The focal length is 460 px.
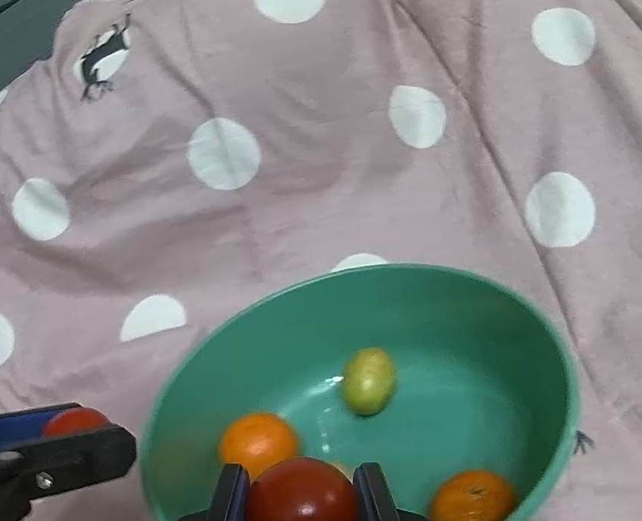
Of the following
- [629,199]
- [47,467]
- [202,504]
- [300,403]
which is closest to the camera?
[47,467]

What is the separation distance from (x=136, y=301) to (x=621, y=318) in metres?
0.448

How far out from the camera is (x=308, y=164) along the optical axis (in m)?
0.449

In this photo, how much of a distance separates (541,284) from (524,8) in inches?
11.36

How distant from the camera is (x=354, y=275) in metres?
0.290

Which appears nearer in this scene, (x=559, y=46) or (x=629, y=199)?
(x=629, y=199)

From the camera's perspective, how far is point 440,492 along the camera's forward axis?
186 mm

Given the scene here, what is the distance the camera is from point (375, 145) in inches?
17.96

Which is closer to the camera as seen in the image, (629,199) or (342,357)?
(342,357)

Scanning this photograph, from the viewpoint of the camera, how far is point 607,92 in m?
0.354

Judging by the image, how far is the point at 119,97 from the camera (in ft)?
1.366

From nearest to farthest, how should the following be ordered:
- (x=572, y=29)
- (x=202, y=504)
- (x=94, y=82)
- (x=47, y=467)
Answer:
(x=47, y=467)
(x=202, y=504)
(x=572, y=29)
(x=94, y=82)

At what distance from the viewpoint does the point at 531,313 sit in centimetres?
21.0

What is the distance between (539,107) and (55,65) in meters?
0.493

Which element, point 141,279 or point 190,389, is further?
point 141,279

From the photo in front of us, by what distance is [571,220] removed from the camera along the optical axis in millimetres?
356

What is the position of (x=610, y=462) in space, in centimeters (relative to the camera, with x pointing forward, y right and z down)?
(21.1, 17.0, 10.6)

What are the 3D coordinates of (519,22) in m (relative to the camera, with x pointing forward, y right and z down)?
(0.398, 0.199, -0.254)

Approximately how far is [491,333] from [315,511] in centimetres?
18.2

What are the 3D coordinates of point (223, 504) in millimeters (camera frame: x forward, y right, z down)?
(89, -21, 53)

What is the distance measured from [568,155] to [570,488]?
29.2 cm

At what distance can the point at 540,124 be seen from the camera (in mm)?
390

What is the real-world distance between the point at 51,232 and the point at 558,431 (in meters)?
0.472
